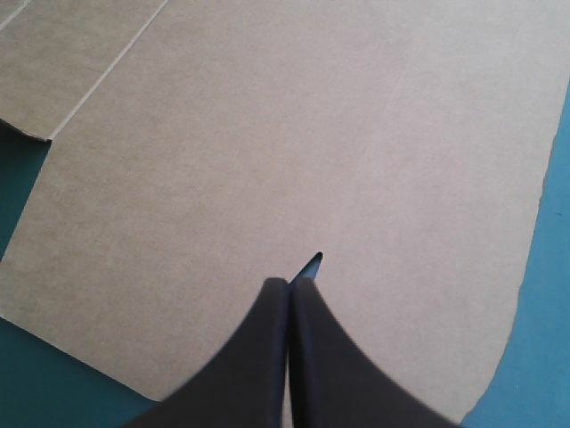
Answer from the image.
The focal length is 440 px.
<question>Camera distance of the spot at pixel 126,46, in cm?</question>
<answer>30.3</answer>
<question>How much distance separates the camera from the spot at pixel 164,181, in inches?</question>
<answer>10.2</answer>
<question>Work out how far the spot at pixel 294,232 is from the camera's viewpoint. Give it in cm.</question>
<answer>24.3</answer>
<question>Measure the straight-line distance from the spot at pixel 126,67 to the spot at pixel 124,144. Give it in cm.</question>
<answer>6.1</answer>
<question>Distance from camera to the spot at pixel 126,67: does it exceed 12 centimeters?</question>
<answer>yes</answer>
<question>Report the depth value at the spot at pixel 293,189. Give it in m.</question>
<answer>0.254</answer>
